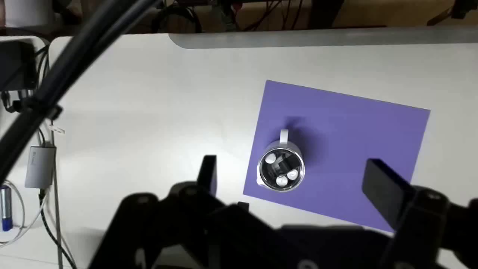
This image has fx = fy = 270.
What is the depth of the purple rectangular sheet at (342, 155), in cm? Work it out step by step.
Physical span ~ 32.6 cm
Endpoints: (254, 136), (412, 171)
Span in the image = sqrt((412 - 254)**2 + (171 - 136)**2) = 162 px
Distance = focal length * physical span / span in the image = 270 * 32.6 / 162 = 54.3 cm
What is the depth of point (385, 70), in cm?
53.6
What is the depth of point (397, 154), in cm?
55.1
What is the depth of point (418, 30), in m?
0.519
